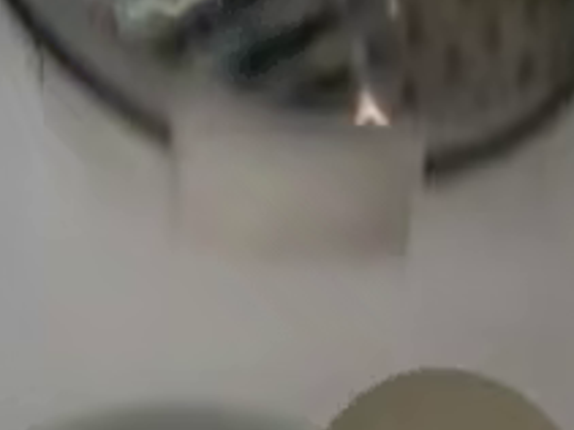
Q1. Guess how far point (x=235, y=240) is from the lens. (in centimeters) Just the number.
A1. 49.0

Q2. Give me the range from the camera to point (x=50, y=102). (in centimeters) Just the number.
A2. 50.5

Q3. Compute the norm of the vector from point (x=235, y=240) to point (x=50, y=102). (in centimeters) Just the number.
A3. 12.3

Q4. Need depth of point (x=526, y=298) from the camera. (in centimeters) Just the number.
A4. 50.2

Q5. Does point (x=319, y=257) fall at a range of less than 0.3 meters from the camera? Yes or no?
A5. No

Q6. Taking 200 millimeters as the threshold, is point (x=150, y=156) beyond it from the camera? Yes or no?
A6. Yes

